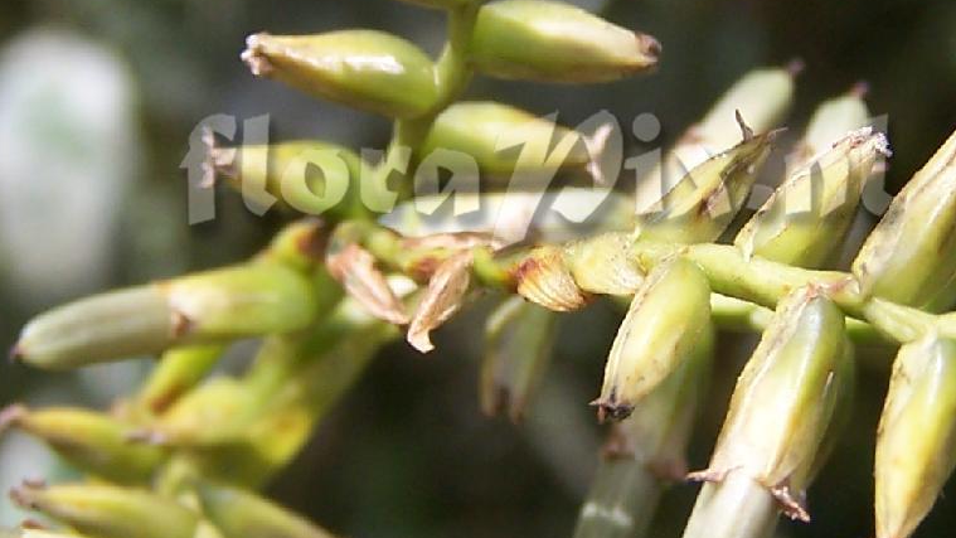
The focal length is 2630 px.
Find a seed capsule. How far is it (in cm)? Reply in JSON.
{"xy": [174, 314], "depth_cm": 13.7}
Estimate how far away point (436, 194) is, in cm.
14.6
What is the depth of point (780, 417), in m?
0.121
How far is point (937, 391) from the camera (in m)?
0.120
